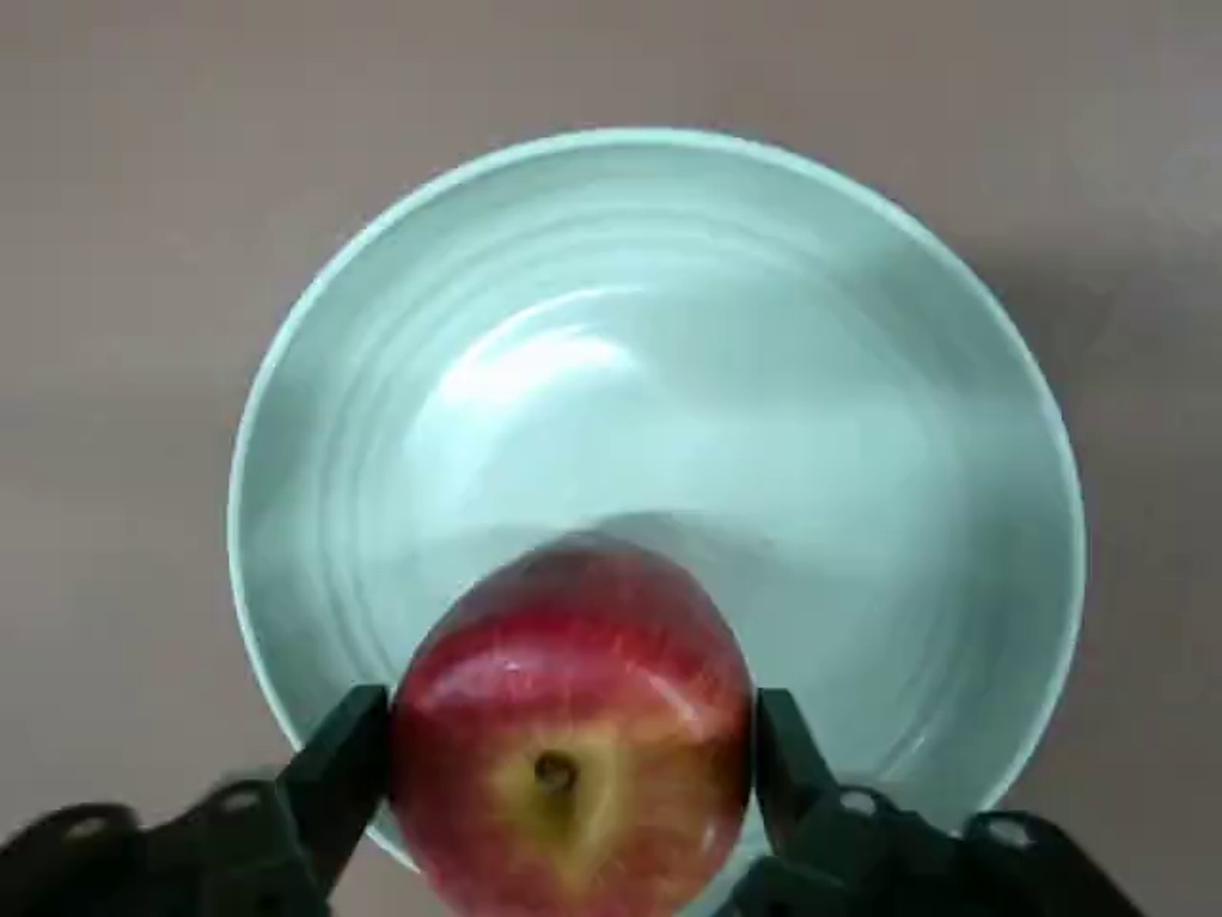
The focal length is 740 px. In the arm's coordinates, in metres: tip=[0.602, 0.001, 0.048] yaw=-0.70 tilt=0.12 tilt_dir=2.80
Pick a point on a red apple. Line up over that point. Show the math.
Red apple: at (569, 755)
Spot straight below the gripper: (575, 709)
Offset right in the image ~ 0.005 m
Offset up in the image ~ 0.008 m (measured in the arm's xy plane; from this camera angle, the point appears below the landing spot)
Image right, in the arm's axes = (cos(yaw), sin(yaw)) = (cos(-0.70), sin(-0.70)) = (0.765, -0.644)
Image up, in the arm's axes = (-sin(yaw), cos(yaw)) = (0.644, 0.765)
Move = offset right * image right + offset up * image up = 0.005 * (0.765, -0.644) + 0.008 * (0.644, 0.765) = (0.009, 0.003) m
Goal = tip + move = (0.602, 0.001) + (0.009, 0.003) = (0.611, 0.004) m
Distance to move = sqrt(0.009**2 + 0.003**2) = 0.009 m
Lined up already (within 0.02 m)? 0.009 < 0.02, so yes
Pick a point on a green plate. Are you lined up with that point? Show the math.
Green plate: at (650, 383)
Spot straight below the gripper: (575, 709)
Offset right in the image ~ 0.012 m
Offset up in the image ~ 0.066 m
Image right, in the arm's axes = (cos(yaw), sin(yaw)) = (cos(-0.70), sin(-0.70)) = (0.765, -0.644)
Image up, in the arm's axes = (-sin(yaw), cos(yaw)) = (0.644, 0.765)
Move = offset right * image right + offset up * image up = 0.012 * (0.765, -0.644) + 0.066 * (0.644, 0.765) = (0.052, 0.043) m
Goal = tip + move = (0.602, 0.001) + (0.052, 0.043) = (0.654, 0.044) m
Distance to move = sqrt(0.052**2 + 0.043**2) = 0.067 m
Lined up (within 0.02 m)? 0.067 >= 0.02, so no
